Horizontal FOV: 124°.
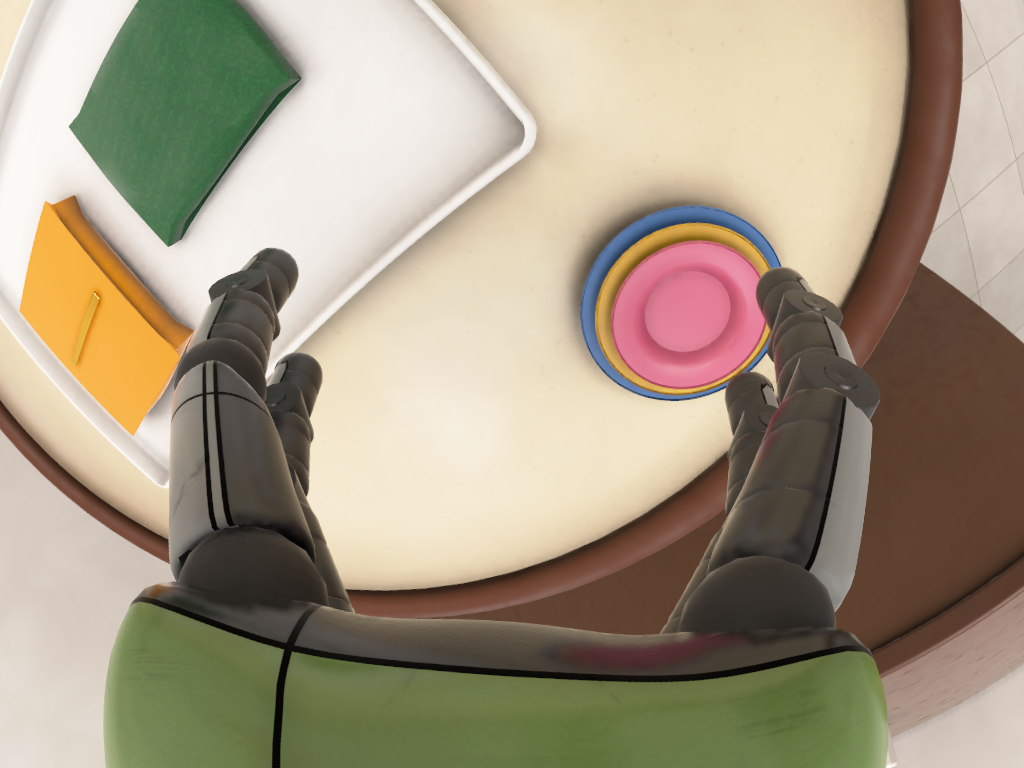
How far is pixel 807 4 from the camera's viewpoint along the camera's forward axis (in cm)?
15.5

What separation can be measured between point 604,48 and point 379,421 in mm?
278

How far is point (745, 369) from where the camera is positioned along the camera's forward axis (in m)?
0.27

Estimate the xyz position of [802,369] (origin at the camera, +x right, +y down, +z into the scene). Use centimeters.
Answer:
(5.1, -0.3, 7.3)

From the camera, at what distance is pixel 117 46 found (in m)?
0.16

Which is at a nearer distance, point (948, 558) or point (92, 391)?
point (92, 391)

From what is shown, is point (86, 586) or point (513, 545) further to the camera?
point (86, 586)

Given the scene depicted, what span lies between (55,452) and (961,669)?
4.714 feet

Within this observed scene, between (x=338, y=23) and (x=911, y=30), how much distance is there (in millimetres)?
320

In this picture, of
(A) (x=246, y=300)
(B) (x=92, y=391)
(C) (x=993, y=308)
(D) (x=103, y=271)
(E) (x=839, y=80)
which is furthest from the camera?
(C) (x=993, y=308)

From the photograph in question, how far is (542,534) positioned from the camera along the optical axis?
397mm

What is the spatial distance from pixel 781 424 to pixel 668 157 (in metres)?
0.20

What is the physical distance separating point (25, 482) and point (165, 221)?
167.6 cm

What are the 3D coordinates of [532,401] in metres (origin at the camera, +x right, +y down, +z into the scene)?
(0.014, 0.012, 0.314)

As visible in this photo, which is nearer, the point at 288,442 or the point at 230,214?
the point at 288,442

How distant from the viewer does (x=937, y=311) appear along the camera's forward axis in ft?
2.00

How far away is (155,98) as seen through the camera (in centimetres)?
18.2

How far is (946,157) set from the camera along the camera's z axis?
0.17 metres

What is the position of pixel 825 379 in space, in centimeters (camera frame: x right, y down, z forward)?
(5.5, -0.1, 7.1)

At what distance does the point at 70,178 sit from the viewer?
0.717ft

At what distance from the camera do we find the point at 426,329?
0.29 meters

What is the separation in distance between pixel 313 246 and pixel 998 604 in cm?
76.5

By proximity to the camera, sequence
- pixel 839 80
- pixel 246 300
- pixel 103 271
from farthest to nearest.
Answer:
pixel 103 271 > pixel 839 80 > pixel 246 300
